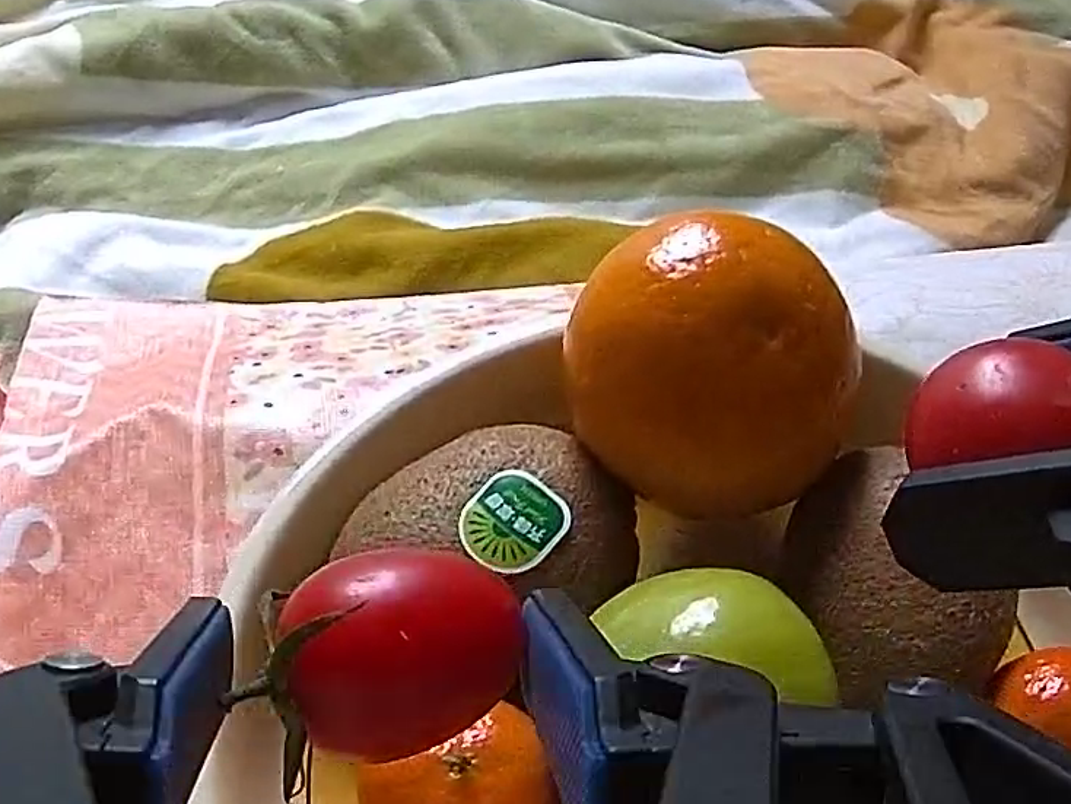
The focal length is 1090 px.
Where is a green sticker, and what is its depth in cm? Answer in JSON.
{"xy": [495, 524], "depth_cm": 20.0}
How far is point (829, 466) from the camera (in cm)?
20.7
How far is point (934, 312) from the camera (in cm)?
28.3
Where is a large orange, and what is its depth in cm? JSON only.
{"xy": [711, 364], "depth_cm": 19.4}
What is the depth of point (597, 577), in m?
0.199
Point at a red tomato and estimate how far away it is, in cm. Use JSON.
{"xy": [400, 651], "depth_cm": 14.3}
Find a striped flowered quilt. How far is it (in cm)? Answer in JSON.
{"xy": [251, 21], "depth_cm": 68.2}
